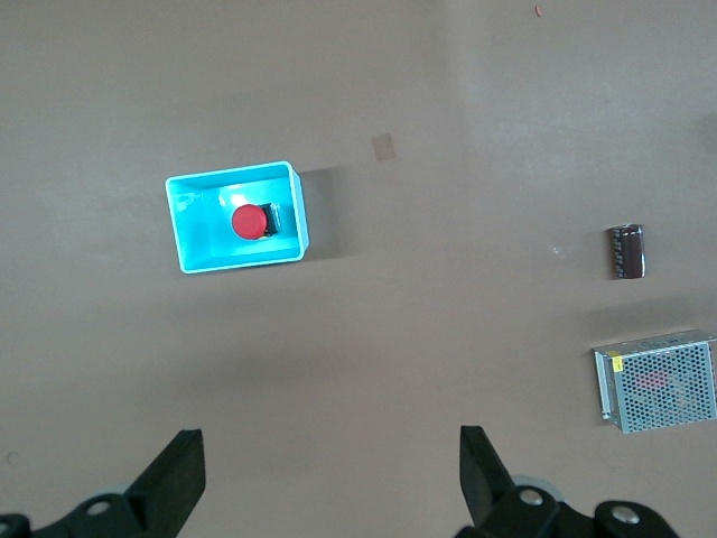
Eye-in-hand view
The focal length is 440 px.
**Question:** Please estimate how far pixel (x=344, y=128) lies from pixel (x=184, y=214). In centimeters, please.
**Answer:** 21.6 centimeters

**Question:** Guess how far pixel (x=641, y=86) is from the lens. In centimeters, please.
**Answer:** 49.3 centimeters

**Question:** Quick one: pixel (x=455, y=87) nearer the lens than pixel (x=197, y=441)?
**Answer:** no

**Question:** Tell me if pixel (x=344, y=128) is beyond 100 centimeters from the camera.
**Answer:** no

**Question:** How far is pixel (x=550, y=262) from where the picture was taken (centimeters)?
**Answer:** 53.0 centimeters

